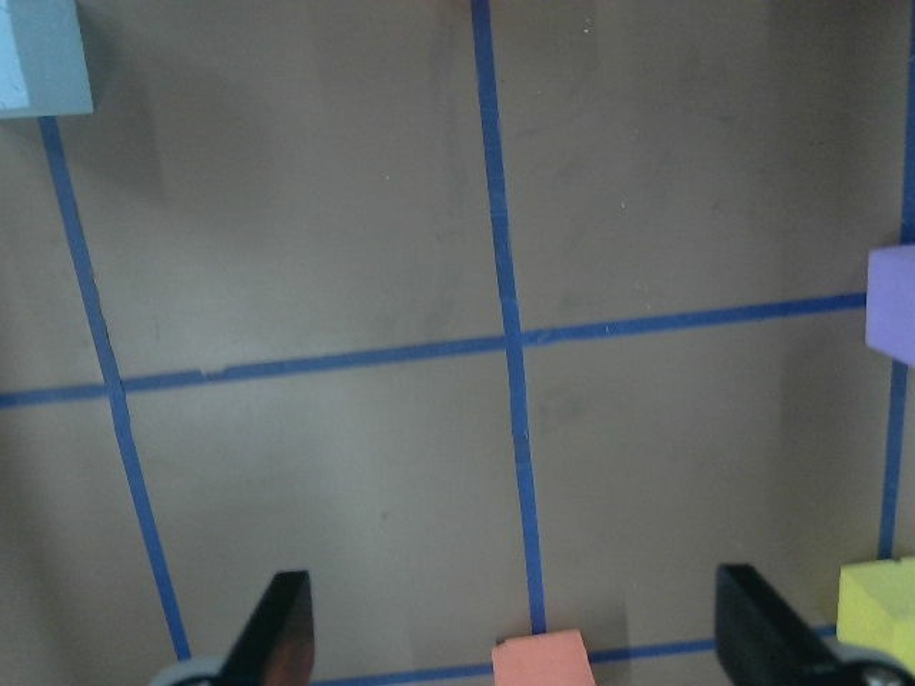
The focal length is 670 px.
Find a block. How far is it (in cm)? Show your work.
Location: (548, 658)
Opposite edges: (492, 658), (586, 658)
Size in pixels = 586 - 492 = 94 px
True size ~ 6.2 cm
Distance from the camera = focal length * true size / size in pixels = 670 * 6.2 / 94 = 44.2 cm
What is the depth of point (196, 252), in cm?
38.4
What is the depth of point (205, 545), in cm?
43.5
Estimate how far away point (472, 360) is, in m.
0.405
